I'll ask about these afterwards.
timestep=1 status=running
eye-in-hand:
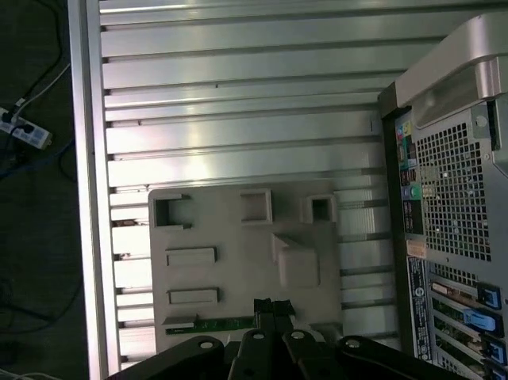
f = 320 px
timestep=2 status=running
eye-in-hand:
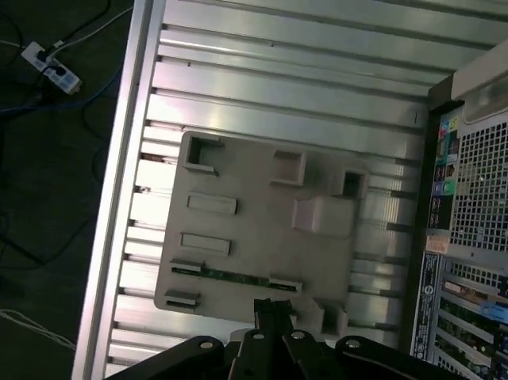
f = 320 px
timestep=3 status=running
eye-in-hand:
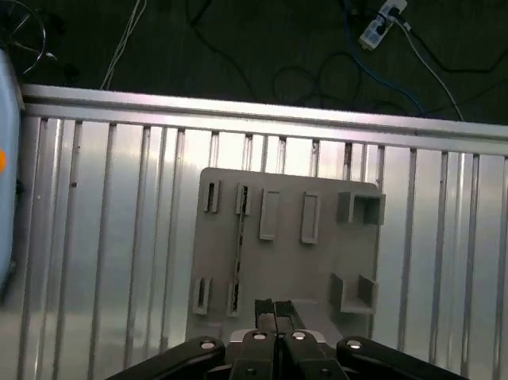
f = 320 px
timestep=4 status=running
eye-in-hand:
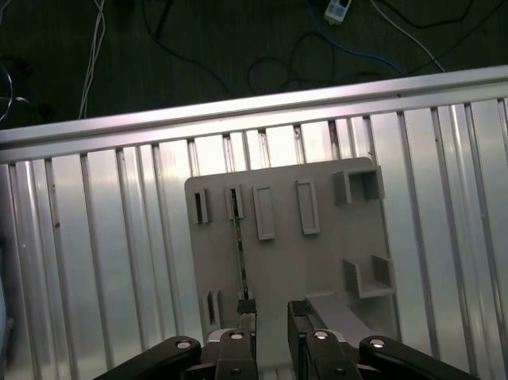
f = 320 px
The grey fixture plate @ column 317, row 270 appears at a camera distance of 340 millimetres.
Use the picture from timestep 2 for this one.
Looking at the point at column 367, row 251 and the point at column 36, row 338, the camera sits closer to the point at column 367, row 251.
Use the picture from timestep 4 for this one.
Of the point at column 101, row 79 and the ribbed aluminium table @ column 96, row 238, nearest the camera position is the ribbed aluminium table @ column 96, row 238.
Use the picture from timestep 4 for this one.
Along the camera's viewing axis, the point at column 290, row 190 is 340 millimetres out.
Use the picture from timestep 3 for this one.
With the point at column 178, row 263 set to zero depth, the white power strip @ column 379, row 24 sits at 852 millimetres.
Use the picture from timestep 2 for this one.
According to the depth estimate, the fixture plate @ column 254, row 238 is 360 millimetres from the camera.
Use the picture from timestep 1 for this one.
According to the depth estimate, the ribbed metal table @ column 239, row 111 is 378 millimetres from the camera.
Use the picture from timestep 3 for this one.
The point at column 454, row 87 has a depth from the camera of 1253 millimetres.
